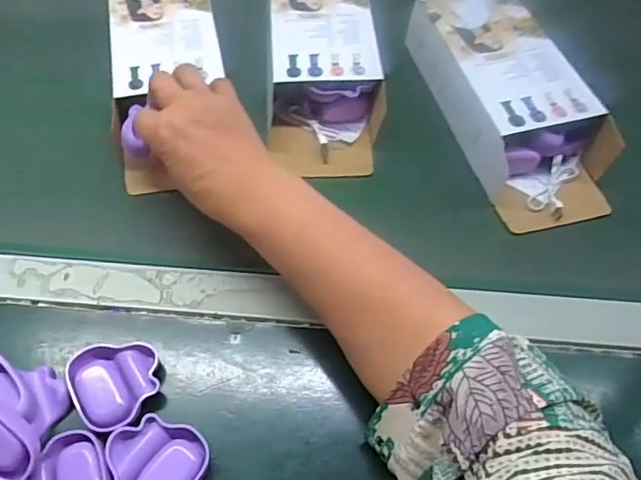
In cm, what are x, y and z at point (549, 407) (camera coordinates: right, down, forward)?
(12.0, 9.0, 29.4)

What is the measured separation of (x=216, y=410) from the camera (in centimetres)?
36.8

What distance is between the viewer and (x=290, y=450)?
1.177 ft

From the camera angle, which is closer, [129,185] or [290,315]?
[290,315]

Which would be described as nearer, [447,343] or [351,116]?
[447,343]

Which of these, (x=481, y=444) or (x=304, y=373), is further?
(x=304, y=373)

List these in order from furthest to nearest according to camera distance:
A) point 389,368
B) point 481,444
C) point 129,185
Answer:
point 129,185, point 389,368, point 481,444

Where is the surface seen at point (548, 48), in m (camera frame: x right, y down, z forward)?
(0.194, -0.163, 0.507)

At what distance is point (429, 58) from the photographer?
1.757 feet

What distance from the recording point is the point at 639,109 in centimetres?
65.3

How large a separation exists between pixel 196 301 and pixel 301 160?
0.542 ft

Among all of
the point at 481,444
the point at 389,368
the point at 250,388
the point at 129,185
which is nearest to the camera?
the point at 481,444

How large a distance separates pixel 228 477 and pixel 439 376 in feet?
0.500

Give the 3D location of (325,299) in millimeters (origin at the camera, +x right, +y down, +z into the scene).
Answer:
(2, 40, 366)

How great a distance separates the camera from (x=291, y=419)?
36.8cm

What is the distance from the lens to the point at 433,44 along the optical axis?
0.524m

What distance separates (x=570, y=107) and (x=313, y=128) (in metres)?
0.211

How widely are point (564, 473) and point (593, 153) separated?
0.308 meters

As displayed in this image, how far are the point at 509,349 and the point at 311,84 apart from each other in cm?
28.9

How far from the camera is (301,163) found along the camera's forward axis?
50.0cm

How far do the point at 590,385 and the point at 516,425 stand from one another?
33.4cm

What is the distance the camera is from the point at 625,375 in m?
0.538

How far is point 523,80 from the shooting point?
488mm
